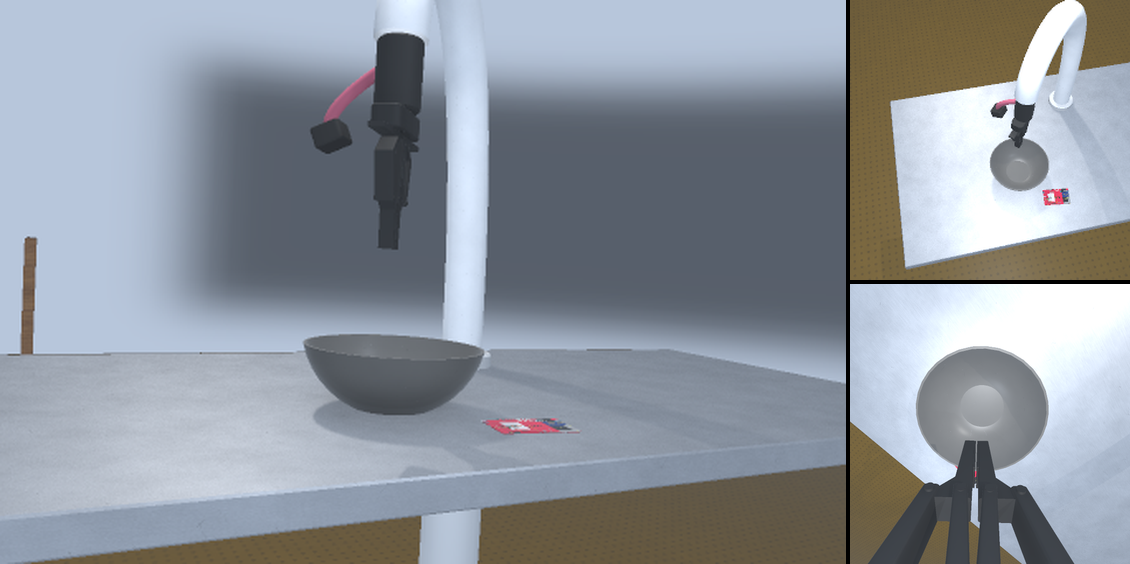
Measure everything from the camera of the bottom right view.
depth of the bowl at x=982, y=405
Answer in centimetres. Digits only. 27.9
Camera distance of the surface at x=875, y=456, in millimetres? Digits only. 1054
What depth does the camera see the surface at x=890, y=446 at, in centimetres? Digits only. 31.6
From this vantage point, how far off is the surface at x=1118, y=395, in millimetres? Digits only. 281
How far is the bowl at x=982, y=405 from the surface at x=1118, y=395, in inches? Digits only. 9.2
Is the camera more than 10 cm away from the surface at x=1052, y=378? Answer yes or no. yes
